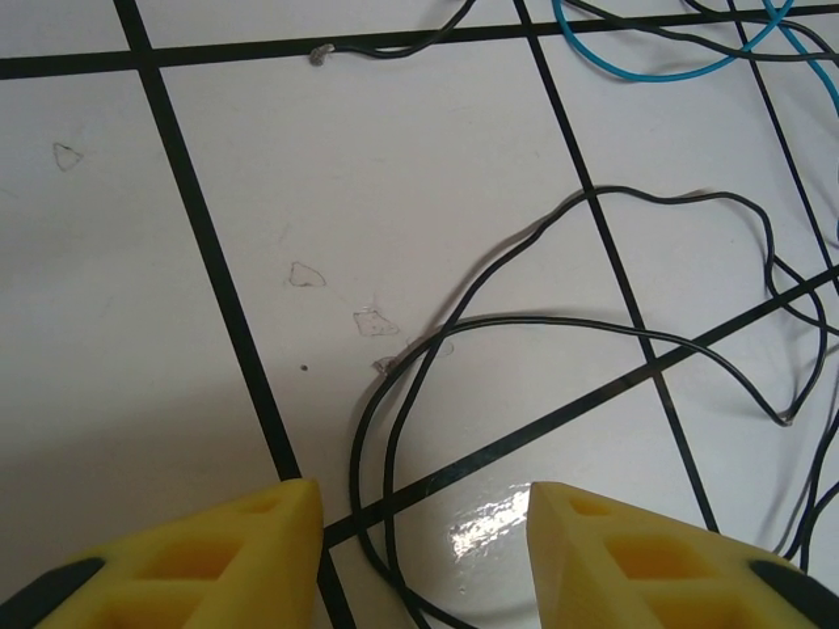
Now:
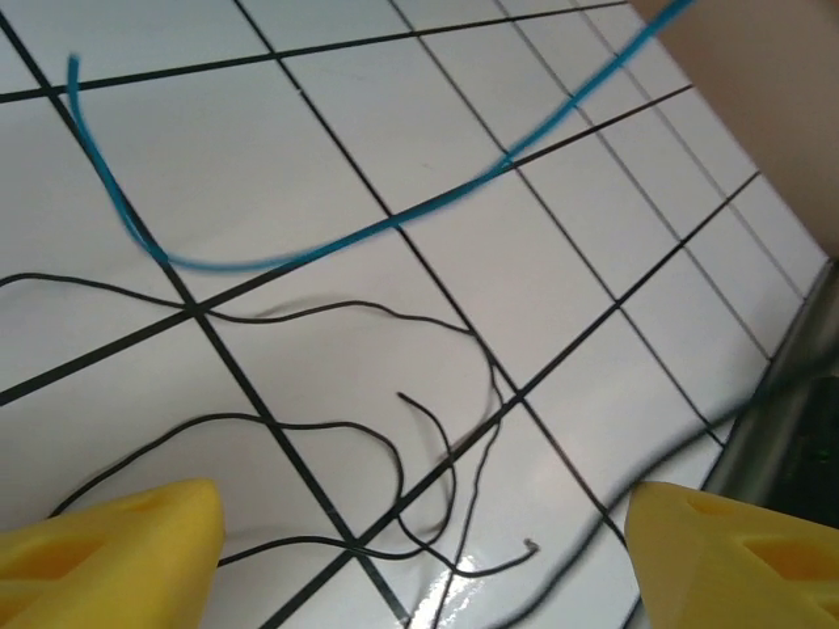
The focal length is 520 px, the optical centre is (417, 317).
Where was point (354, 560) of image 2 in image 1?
[652, 380]
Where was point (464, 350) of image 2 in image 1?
[786, 197]
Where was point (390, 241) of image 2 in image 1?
[729, 39]
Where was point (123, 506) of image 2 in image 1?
on the gripper
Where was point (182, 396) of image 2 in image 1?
[507, 121]
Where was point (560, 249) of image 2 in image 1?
out of view
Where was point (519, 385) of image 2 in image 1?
[834, 261]
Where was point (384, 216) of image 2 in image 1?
[727, 7]
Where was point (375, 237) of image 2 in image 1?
[715, 28]
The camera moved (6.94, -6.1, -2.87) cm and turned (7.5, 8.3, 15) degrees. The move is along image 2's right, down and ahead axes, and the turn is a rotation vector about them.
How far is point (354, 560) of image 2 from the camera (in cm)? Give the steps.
In image 1: (652, 380)
Lens distortion: small
With the camera's turn undone = (652, 380) rotated by (-7.5, -8.3, -15) degrees = (586, 393)
Shift in x = 586 − 354 = 232 px
Pixels from centre = 586 − 417 = 169 px
Depth = (focal length × move right − pixels from centre × move ahead) ÷ shift = (520 × 6.94 − 169 × (-2.87)) ÷ 232 = (3608.8 − (-485.03)) ÷ 232 = 4093.83 ÷ 232 = 17.6 cm
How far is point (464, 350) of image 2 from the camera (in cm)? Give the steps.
In image 1: (786, 197)
Lens distortion: small
With the camera's turn undone = (786, 197) rotated by (-7.5, -8.3, -15) degrees = (645, 201)
Shift in x = 645 − 464 = 181 px
Pixels from centre = 645 − 417 = 228 px
Depth = (focal length × move right − pixels from centre × move ahead) ÷ shift = (520 × 6.94 − 228 × (-2.87)) ÷ 181 = (3608.8 − (-654.36)) ÷ 181 = 4263.16 ÷ 181 = 23.6 cm
